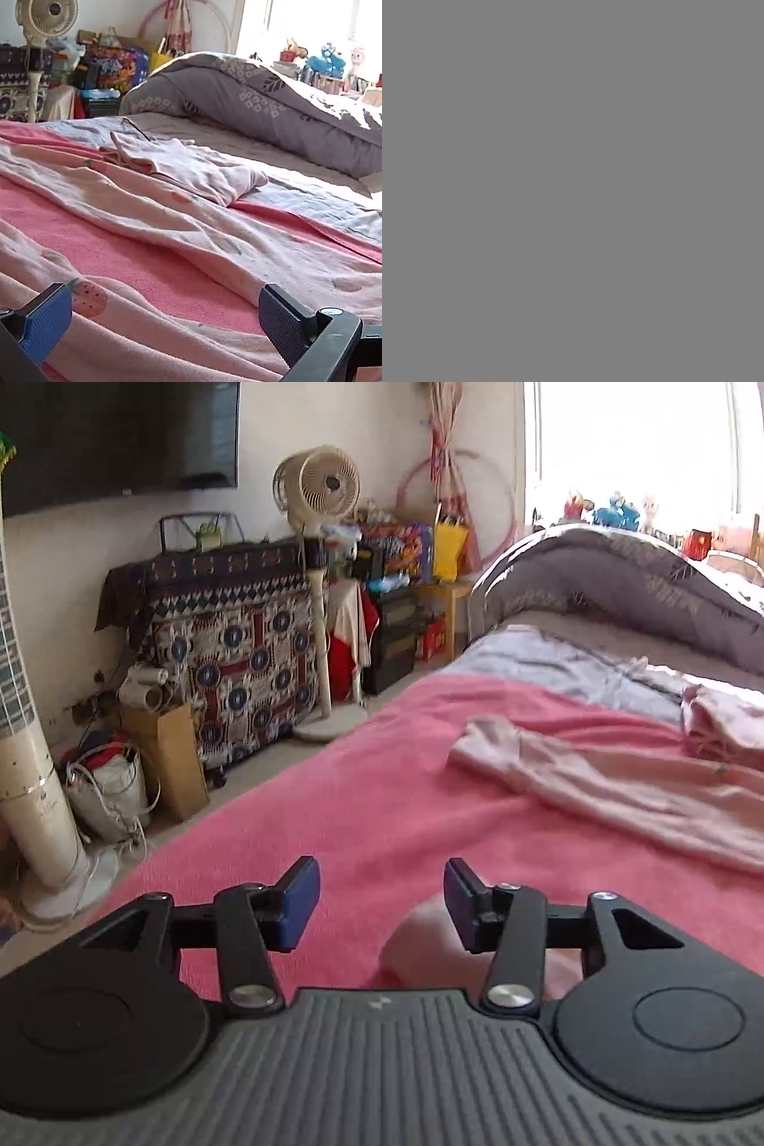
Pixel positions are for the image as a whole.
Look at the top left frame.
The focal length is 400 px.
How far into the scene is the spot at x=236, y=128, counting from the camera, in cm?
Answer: 119.4
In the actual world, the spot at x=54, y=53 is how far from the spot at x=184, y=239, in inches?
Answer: 70.6
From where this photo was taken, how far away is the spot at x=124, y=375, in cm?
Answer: 19.0
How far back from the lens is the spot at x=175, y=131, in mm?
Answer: 1069
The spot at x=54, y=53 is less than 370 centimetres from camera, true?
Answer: yes
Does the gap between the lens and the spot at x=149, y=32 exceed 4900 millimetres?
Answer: no
